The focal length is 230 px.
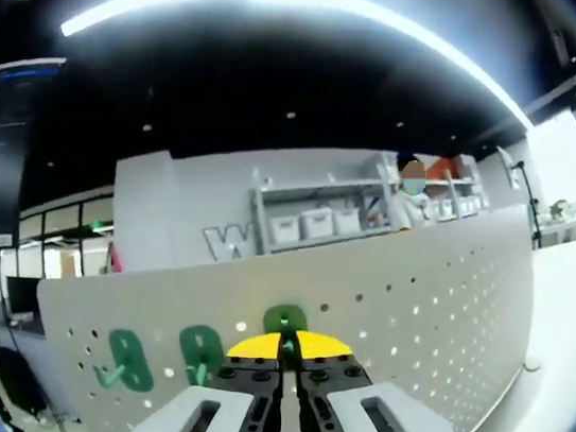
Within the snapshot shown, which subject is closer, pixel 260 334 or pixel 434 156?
pixel 260 334

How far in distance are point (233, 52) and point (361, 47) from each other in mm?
1162

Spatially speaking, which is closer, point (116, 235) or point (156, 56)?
point (156, 56)

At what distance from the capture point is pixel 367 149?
10.824ft

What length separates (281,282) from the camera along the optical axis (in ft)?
0.415

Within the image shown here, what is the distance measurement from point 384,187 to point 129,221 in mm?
3004

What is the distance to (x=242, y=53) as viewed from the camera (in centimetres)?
155.1

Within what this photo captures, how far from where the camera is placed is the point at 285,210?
271.2 centimetres

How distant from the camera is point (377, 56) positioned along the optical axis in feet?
5.604

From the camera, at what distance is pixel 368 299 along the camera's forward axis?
0.449 ft

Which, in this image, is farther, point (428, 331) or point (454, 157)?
point (454, 157)

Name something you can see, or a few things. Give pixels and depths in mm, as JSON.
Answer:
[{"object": "white perforated mounting plate", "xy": [419, 307], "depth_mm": 146}]

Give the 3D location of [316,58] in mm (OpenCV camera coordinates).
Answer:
(271, -1468, 1723)

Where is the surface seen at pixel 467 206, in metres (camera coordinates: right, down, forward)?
(3.142, -0.212, 3.034)

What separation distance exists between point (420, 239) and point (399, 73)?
103.96 inches

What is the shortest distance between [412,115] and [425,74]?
75.4cm

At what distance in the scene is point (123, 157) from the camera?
2285mm

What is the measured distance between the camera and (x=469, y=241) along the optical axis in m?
0.177
